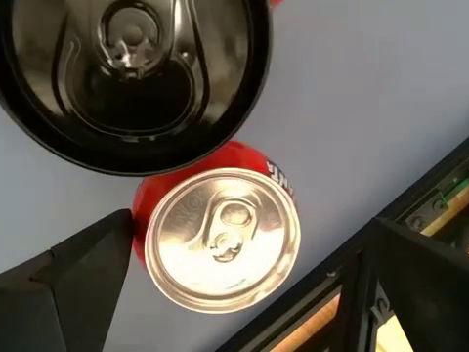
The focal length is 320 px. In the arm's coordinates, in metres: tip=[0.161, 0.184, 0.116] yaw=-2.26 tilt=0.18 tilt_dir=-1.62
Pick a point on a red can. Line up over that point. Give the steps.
Red can: at (222, 240)
Going straight down, the gripper lands at: (256, 230)
Gap right in the picture ≈ -0.012 m
Gap up in the picture ≈ -0.002 m
Picture right, in the arm's axes = (cos(yaw), sin(yaw)) = (cos(-2.26), sin(-2.26)) = (-0.636, -0.772)
Picture up, in the arm's axes = (-sin(yaw), cos(yaw)) = (0.772, -0.636)
Move = gap right × picture right + gap up × picture up = -0.012 × (-0.636, -0.772) + (-0.002) × (0.772, -0.636) = (0.006, 0.011) m
New position = tip + move = (0.161, 0.184) + (0.006, 0.011) = (0.167, 0.195) m
Distance to move = √(0.006² + 0.011²) = 0.013 m
Lined up before the move (within 0.02 m)? 0.013 < 0.02, so yes
